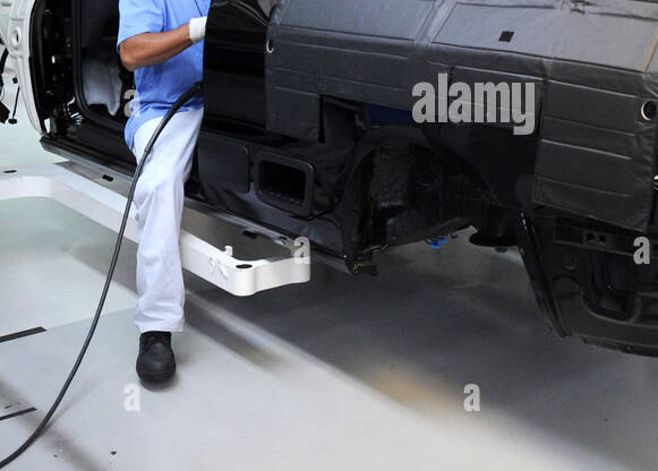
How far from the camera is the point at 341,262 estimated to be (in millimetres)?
3345

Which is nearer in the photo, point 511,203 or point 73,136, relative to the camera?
point 511,203

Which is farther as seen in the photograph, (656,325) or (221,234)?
(221,234)

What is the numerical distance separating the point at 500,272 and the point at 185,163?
143 cm

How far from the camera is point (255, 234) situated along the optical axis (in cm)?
380

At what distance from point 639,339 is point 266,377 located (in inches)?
55.4

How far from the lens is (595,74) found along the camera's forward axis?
93.4 inches

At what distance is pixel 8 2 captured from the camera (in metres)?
5.08

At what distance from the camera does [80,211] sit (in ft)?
14.3

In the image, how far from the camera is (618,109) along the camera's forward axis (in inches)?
91.9

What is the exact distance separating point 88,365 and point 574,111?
2.00m

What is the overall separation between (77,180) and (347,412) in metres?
1.74

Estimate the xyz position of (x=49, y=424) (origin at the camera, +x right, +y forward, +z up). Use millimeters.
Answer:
(-777, 3387, -525)

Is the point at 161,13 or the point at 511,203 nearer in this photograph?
the point at 511,203

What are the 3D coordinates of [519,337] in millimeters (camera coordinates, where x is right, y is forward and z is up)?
(645, 3865, -349)

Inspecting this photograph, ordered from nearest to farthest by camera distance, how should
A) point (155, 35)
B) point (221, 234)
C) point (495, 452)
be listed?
1. point (495, 452)
2. point (155, 35)
3. point (221, 234)

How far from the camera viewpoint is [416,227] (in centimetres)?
329

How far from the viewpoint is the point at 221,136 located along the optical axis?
3694mm

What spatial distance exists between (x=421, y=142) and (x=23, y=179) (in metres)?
2.33

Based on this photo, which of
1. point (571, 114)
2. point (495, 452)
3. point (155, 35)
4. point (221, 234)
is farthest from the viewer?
point (221, 234)

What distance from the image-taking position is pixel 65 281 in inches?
180

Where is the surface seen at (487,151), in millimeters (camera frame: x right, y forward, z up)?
(378, 2703, 201)

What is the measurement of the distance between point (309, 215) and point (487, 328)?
2.97 feet
